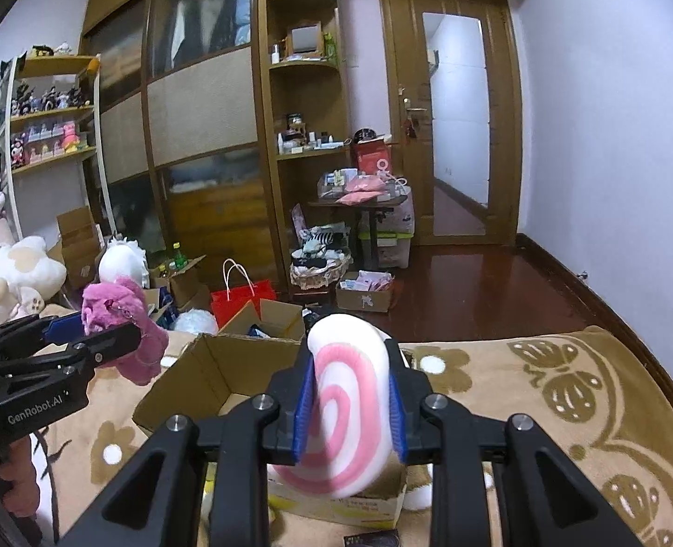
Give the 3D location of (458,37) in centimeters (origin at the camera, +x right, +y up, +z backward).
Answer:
(76.7, 153.7, -126.7)

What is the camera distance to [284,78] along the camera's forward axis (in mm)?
1145

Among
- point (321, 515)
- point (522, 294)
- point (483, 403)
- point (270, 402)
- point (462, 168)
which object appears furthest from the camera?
point (462, 168)

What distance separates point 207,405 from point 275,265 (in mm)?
1179

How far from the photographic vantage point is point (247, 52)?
0.96 m

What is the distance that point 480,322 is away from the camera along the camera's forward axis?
1.14 metres

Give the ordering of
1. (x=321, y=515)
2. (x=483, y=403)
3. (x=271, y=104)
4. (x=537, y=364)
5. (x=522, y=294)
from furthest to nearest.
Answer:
1. (x=522, y=294)
2. (x=271, y=104)
3. (x=537, y=364)
4. (x=483, y=403)
5. (x=321, y=515)

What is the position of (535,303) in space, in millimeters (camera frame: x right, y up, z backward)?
(1009, -154, -1203)

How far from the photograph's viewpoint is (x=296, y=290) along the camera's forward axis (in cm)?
129.8

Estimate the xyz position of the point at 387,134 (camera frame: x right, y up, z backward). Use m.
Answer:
(0.303, 0.848, -1.586)

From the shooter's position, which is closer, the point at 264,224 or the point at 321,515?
the point at 321,515

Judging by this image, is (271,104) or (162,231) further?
(162,231)

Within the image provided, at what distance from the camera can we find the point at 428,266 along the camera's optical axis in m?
1.66

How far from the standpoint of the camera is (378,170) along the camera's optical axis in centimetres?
154.4

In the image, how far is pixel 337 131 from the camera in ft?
4.34

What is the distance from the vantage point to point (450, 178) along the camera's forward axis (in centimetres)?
172.4

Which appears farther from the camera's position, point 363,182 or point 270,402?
point 363,182

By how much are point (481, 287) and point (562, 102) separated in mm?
1187

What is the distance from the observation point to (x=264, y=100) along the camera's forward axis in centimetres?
105.2

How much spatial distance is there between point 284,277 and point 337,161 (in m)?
0.64

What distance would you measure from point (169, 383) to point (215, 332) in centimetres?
73.9

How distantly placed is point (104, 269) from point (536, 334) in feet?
5.93

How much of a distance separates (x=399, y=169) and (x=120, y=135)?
1.73m
